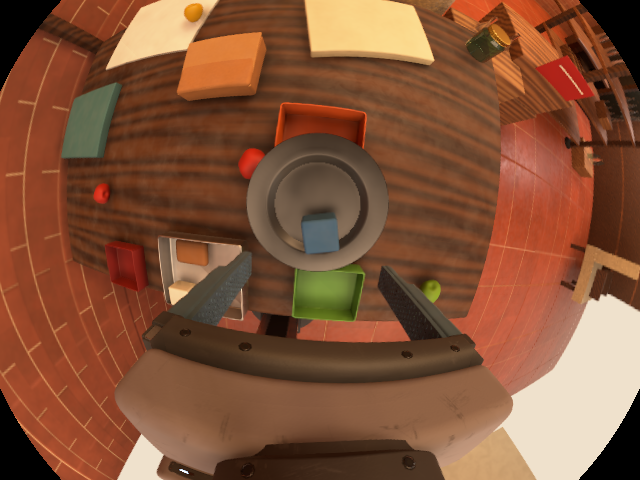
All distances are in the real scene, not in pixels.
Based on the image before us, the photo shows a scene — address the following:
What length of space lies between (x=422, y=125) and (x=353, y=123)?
0.17 m

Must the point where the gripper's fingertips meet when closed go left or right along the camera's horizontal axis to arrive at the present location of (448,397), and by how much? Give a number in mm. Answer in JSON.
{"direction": "right", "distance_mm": 43}

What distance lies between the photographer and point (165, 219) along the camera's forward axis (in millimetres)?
428

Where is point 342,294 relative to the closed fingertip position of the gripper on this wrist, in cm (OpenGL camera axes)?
(5.5, -9.5, -27.1)

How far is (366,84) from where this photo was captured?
14.77 inches

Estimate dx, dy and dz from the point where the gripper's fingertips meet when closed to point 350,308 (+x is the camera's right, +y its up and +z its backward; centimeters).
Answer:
(7.6, -13.3, -28.0)

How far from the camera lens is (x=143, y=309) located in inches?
38.41

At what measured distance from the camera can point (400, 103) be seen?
0.39 m

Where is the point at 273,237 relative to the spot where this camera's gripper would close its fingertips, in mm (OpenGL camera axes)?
(-83, 35, -182)

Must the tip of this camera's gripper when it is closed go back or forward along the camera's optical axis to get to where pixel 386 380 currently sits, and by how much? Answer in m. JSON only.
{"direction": "back", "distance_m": 0.150}

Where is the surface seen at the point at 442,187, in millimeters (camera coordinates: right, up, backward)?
(287, 123, -432)

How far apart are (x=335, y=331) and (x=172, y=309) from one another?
4.798 ft

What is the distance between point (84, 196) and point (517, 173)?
2.62 metres

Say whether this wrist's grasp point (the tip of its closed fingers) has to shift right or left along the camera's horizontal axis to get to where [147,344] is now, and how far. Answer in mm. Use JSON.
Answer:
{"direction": "left", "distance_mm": 71}

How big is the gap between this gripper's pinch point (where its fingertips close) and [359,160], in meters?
0.22

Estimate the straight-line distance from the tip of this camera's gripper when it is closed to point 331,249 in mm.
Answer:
157

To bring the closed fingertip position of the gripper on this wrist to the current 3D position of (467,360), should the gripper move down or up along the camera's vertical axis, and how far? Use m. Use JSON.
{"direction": "down", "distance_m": 0.017}

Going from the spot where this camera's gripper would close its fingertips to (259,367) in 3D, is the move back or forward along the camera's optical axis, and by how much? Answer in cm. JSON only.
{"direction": "back", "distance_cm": 15.1}

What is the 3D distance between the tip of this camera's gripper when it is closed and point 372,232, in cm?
21.1

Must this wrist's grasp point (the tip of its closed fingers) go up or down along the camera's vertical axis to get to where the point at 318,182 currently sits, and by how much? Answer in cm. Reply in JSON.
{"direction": "up", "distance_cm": 13.1}
